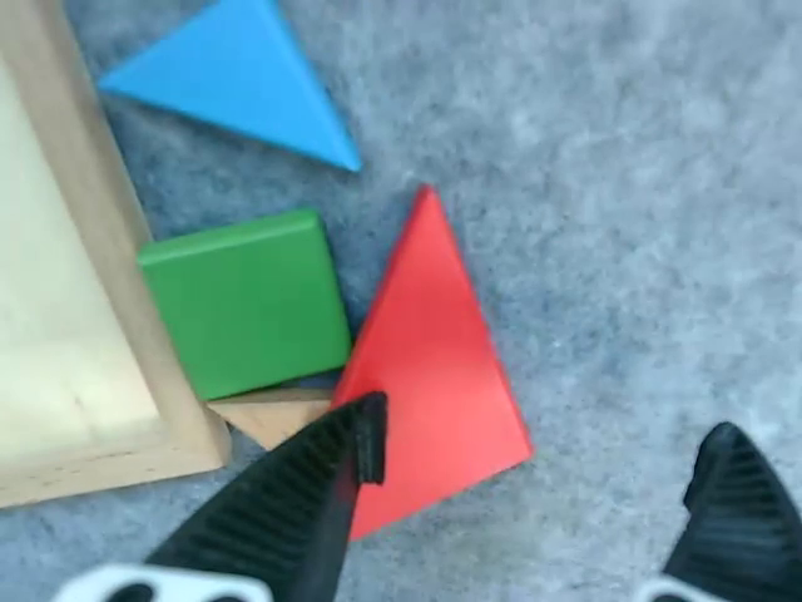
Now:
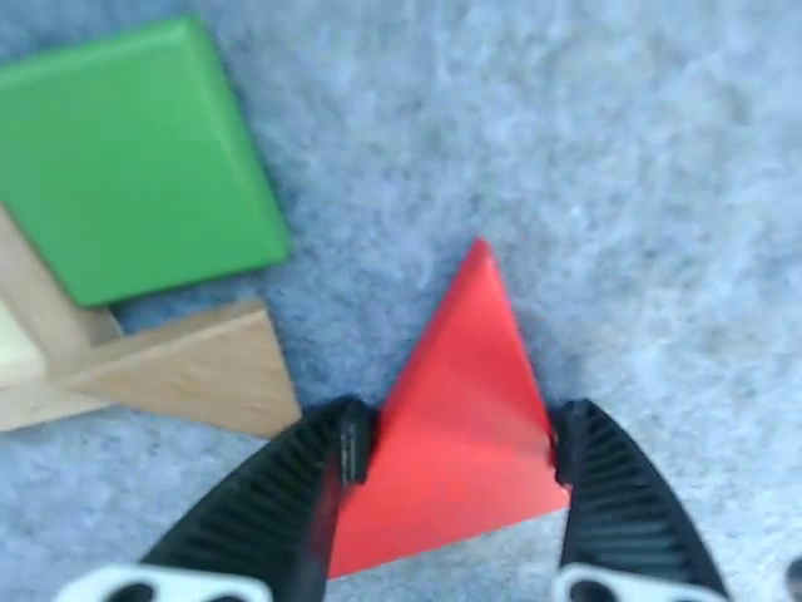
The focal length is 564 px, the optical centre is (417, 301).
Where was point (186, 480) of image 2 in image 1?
hidden
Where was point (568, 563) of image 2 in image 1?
on the gripper
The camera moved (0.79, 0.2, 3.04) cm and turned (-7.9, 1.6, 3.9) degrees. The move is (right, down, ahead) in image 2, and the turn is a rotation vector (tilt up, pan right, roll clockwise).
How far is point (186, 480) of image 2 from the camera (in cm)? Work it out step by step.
Match in image 1: hidden, so can't triangulate
Depth ≈ 13.5 cm
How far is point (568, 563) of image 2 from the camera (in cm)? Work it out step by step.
Match in image 1: it moves with the camera, so can't triangulate
Depth ≈ 8.0 cm
